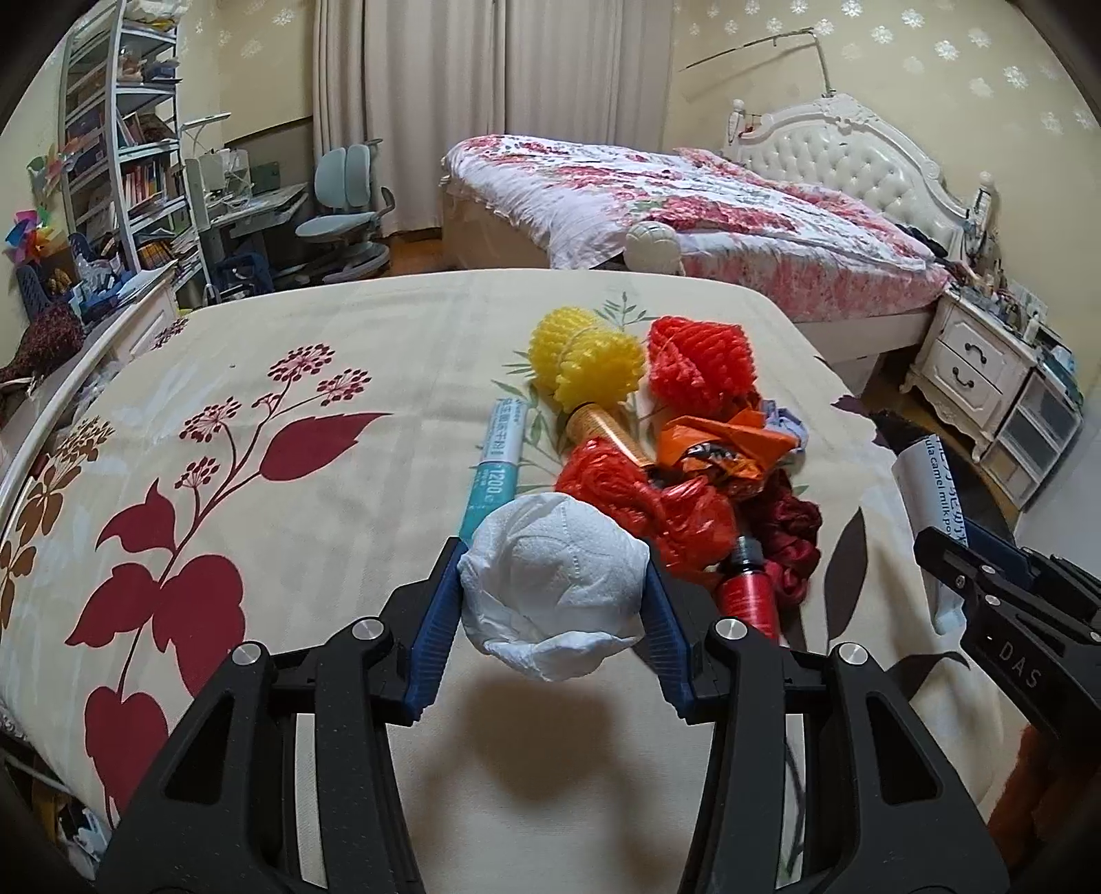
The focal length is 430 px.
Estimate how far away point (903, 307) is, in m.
1.071
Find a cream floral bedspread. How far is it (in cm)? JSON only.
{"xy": [290, 386], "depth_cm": 26.5}
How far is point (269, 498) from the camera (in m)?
0.190
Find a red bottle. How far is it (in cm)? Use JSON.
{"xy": [751, 592], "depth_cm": 14.2}
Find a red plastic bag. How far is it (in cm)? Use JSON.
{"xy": [647, 503], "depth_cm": 15.0}
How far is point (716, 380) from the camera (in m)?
0.211
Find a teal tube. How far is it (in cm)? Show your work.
Position in the image: (497, 468)
Edges: (476, 468), (517, 480)
Apparent span = √((517 − 476)² + (480 − 468)²) = 43 px
Real span ≈ 2.1 cm
Distance from the camera = focal length × real span / apparent span = 430 × 2.1 / 43 = 21.0 cm
